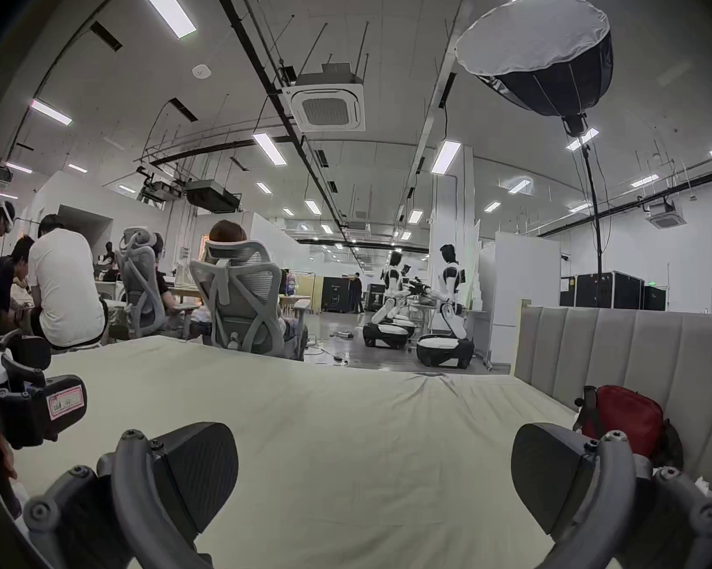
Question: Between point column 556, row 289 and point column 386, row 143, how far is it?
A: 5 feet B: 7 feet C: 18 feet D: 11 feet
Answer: C

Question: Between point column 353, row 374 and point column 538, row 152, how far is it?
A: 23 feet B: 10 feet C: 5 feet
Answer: A

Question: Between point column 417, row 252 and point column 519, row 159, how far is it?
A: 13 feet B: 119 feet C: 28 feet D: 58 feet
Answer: A

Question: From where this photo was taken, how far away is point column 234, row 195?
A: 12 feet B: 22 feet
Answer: B

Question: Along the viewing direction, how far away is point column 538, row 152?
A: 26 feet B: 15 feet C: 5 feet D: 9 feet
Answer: B

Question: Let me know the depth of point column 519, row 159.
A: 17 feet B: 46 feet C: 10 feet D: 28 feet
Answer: A

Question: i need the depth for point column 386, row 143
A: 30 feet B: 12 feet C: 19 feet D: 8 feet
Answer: C

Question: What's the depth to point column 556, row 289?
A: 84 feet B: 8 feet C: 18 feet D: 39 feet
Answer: B

